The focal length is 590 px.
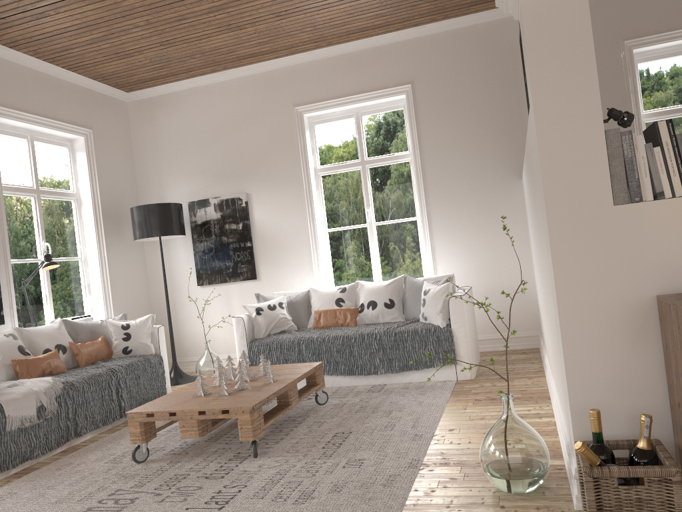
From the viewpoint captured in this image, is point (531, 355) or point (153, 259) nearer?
point (531, 355)

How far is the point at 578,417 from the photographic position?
2.16m

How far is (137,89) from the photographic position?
20.9 feet

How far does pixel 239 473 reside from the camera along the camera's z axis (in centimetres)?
295

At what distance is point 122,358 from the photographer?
469cm

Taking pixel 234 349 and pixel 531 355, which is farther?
pixel 234 349

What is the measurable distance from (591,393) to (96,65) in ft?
17.0

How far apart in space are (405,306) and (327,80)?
2449 mm

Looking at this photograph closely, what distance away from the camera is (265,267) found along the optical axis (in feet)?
20.1

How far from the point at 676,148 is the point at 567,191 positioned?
383mm

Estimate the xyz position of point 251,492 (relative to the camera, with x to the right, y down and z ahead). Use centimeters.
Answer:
(-41, 107, 268)

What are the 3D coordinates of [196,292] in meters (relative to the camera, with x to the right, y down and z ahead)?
(-1.56, 0.39, 6.36)

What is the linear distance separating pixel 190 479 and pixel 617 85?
4635mm

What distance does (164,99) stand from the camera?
6.41 metres

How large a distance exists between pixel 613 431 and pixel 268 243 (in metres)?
4.41

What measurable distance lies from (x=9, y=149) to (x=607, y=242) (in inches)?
197

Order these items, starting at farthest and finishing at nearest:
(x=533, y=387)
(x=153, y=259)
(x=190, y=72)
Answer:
1. (x=153, y=259)
2. (x=190, y=72)
3. (x=533, y=387)

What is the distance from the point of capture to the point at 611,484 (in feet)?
5.99

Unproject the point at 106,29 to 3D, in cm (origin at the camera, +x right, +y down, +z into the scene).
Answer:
(-191, -184, 480)

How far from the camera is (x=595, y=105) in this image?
212 cm

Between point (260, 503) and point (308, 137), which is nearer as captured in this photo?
point (260, 503)

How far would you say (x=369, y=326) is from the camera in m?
4.84

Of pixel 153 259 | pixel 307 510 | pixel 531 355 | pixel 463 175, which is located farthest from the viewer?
pixel 153 259
